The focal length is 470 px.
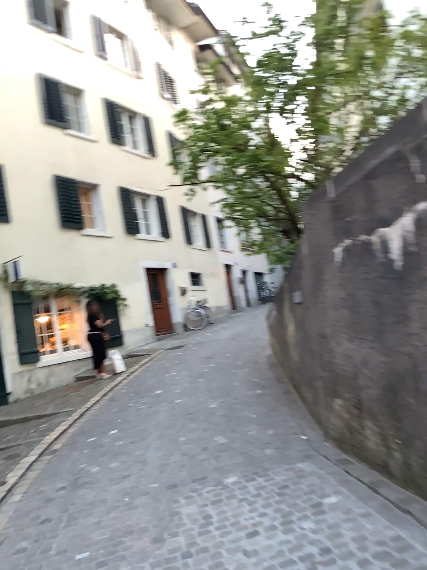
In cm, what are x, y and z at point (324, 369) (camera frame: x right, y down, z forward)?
(100, 81, 421)

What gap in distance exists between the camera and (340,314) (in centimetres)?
382

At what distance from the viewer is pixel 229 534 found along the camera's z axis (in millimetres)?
2895

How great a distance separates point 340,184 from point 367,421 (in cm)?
180

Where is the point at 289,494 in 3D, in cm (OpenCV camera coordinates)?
(53, 149, 328)

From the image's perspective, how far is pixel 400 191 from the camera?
289 cm

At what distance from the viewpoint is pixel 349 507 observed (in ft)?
9.62

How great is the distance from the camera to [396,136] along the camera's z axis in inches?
116

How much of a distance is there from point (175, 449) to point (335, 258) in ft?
8.18

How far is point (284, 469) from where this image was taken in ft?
12.2

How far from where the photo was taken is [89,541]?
10.3 feet

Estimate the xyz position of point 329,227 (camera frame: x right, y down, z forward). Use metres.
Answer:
(0.97, -0.43, 3.94)

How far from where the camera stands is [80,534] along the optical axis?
328 centimetres

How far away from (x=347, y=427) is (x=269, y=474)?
712 millimetres

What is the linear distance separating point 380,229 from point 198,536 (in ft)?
7.49

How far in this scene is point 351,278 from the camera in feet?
11.8
